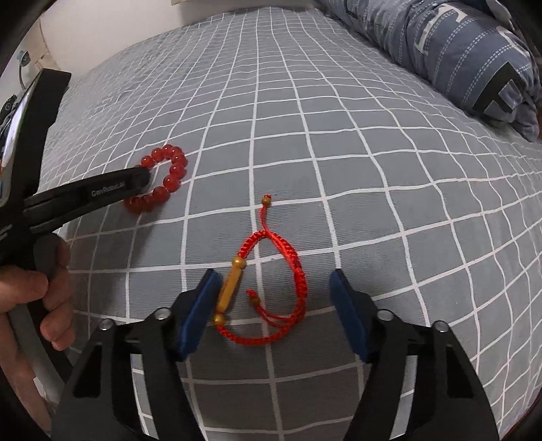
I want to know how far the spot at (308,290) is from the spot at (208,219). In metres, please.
Approx. 0.08 m.
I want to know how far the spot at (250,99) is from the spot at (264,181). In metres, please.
Approx. 0.14 m.
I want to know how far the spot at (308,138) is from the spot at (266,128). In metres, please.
Approx. 0.04 m.
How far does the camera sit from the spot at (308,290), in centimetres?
Approx. 11 cm.
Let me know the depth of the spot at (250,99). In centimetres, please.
Approx. 22 cm.
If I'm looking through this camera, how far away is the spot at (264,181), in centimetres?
Approx. 15 cm.
